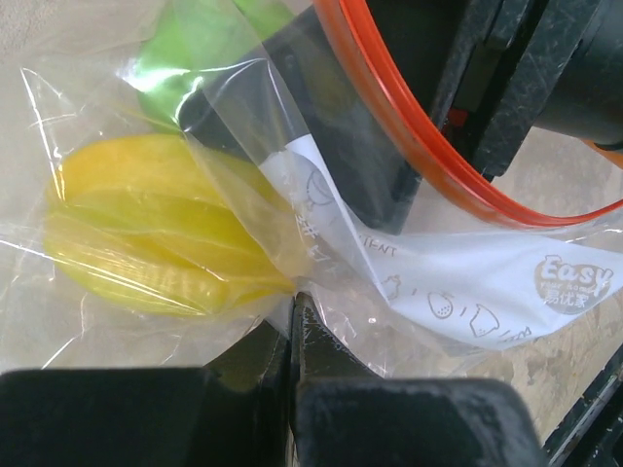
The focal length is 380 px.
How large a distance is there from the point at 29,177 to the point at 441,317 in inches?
6.47

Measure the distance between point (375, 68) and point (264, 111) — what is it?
0.04m

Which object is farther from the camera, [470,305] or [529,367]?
[529,367]

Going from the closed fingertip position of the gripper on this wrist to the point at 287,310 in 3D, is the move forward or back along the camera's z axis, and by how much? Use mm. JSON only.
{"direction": "back", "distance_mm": 25}

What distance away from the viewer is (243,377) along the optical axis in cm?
7.1

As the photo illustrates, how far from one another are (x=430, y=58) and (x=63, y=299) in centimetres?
15.7

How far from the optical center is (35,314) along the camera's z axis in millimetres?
147

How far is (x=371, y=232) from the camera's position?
0.375 feet

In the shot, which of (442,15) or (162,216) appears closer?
(442,15)

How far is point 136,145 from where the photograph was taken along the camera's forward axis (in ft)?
0.52

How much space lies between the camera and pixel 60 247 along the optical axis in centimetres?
14.6

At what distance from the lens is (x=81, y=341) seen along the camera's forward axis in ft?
0.50

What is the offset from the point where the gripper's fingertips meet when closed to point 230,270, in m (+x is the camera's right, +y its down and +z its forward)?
(-0.028, -0.010, 0.012)

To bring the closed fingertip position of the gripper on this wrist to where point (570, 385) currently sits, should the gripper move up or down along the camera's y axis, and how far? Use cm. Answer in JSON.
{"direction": "down", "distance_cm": 8.0}

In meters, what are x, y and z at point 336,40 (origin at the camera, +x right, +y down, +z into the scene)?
(0.005, -0.047, 0.090)

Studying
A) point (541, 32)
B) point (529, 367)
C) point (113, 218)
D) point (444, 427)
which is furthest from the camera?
point (529, 367)

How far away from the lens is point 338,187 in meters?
0.11

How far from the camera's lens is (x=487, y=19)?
7.6 centimetres

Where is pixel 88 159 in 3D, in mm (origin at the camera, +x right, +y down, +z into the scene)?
(-93, -32, 153)

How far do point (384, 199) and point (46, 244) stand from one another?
133 mm

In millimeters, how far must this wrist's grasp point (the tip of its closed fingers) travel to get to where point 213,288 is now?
37

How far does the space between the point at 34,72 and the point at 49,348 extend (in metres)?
0.11

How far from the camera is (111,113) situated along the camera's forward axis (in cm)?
16.1

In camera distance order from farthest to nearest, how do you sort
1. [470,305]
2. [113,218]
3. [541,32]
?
1. [113,218]
2. [470,305]
3. [541,32]

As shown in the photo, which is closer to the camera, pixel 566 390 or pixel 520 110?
pixel 520 110

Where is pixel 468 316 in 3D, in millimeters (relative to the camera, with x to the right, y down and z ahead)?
(51, 27, 125)

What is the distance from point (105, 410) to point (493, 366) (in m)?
0.25
